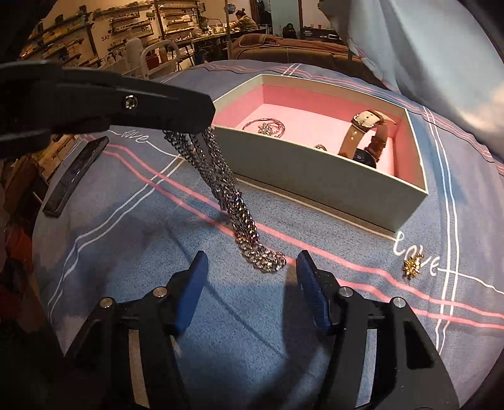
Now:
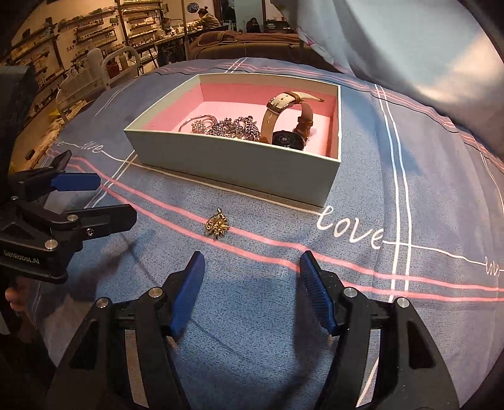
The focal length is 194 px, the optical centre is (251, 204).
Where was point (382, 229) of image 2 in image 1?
[438, 257]
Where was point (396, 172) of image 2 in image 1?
[447, 200]
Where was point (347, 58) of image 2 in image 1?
[394, 75]
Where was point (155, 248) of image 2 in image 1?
[224, 263]
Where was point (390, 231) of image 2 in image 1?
[443, 258]
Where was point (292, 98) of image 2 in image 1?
[377, 118]
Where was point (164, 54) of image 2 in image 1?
[200, 52]
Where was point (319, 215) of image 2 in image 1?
[394, 241]
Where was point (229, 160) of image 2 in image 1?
[319, 175]
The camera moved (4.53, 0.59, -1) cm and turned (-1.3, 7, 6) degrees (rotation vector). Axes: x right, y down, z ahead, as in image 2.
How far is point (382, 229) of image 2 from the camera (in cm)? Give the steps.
Match in image 1: (438, 257)
Lens distortion: too large to triangulate
Estimated depth: about 13.5 cm
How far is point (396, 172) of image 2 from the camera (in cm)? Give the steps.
Match in image 1: (447, 200)
Lens distortion: too large to triangulate
Estimated depth: about 17.3 cm
